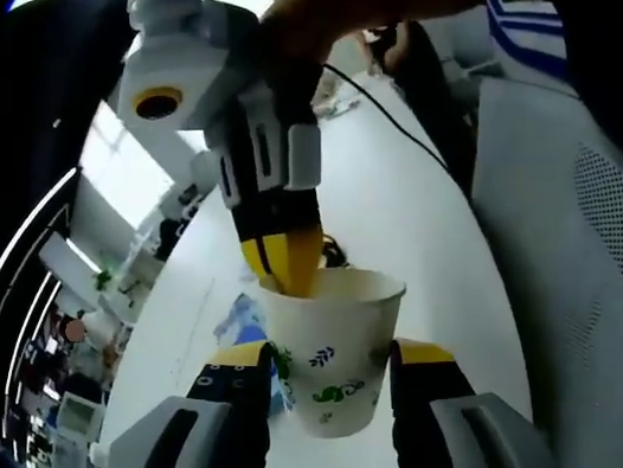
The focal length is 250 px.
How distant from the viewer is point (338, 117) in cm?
89.3

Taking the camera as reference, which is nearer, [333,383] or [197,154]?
[333,383]

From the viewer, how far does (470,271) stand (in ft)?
0.74

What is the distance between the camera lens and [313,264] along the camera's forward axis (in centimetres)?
13.2

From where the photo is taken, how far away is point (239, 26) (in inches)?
3.46

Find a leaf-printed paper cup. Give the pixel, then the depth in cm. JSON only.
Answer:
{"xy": [334, 353], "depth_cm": 9.1}

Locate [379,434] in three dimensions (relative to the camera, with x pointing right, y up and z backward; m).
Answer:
(0.060, -0.184, -0.171)

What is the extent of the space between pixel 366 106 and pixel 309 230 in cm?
84.1

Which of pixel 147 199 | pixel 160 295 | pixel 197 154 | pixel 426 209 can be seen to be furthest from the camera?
pixel 147 199

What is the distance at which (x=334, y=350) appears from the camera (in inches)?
3.55

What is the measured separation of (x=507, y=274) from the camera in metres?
0.21

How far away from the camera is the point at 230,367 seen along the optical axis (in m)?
0.08

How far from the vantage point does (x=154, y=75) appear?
0.08 meters

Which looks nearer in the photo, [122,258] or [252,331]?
[252,331]

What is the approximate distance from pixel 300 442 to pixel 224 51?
12.96 inches

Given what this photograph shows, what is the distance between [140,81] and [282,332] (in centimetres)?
12.8

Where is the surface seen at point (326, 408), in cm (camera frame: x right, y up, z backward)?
(0.6, -8.1, -9.6)

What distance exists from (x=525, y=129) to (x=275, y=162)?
0.22 metres
